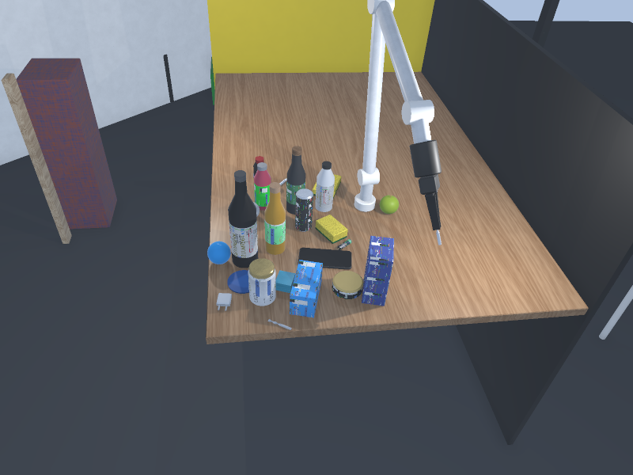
Of the bottle at pixel (243, 224) and the sponge at pixel (331, 229), the shallower in depth is the bottle.
From the lens, the can at pixel (347, 285) is about four feet away.
In this photo, of the phone at pixel (327, 257) and the spot at (31, 468), the one closer to the camera is the phone at pixel (327, 257).
